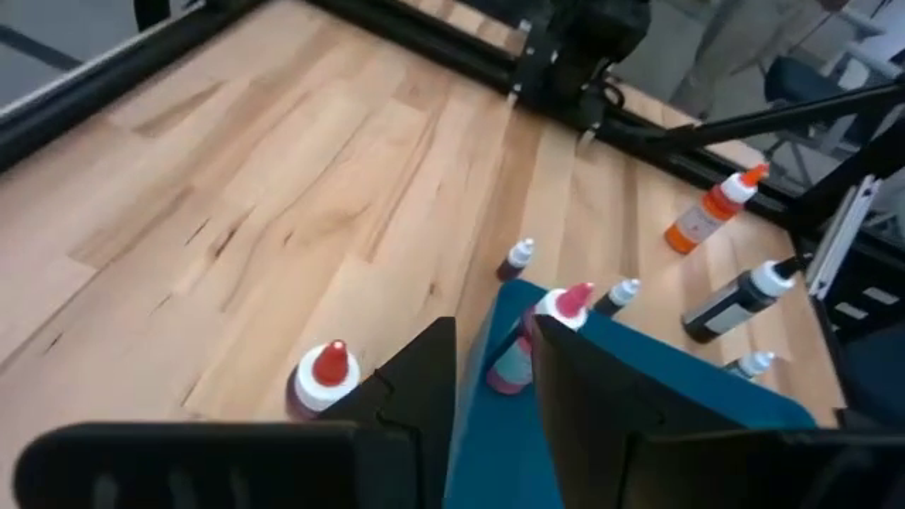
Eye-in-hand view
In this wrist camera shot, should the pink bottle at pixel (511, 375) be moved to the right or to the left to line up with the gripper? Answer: Left.
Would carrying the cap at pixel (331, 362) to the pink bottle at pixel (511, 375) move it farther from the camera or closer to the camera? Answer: Farther.
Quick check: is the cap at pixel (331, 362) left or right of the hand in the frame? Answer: Left.
